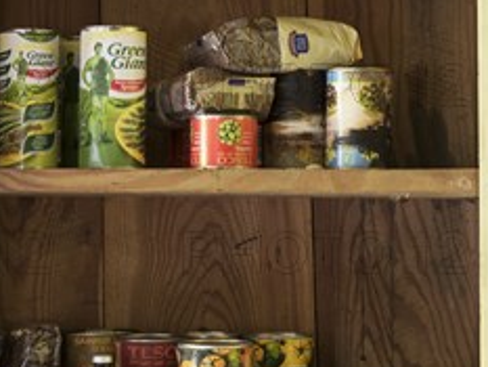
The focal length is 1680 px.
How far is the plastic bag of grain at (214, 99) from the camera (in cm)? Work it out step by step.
Edge pixels: (152, 100), (275, 91)
Actual size ≈ 16.4 cm
Size in the image = √((275 − 152)² + (100 − 91)²) = 123 px
Depth = focal length × actual size / size in the image = 1680 × 16.4 / 123 = 224.0 cm
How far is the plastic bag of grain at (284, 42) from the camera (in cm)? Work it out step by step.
Edge pixels: (185, 49), (362, 48)
Actual size ≈ 23.7 cm
Size in the image = √((362 − 185)² + (49 − 48)²) = 177 px
Depth = focal length × actual size / size in the image = 1680 × 23.7 / 177 = 224.9 cm
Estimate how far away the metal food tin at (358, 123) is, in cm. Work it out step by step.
Edge pixels: (358, 66), (358, 168)
Actual size ≈ 13.5 cm
Size in the image = 168 − 66 = 102 px
Depth = focal length × actual size / size in the image = 1680 × 13.5 / 102 = 222.4 cm
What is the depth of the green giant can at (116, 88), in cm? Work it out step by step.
Edge pixels: (113, 25), (112, 169)
Actual size ≈ 18.9 cm
Size in the image = √((113 − 112)² + (169 − 25)²) = 144 px
Depth = focal length × actual size / size in the image = 1680 × 18.9 / 144 = 220.5 cm
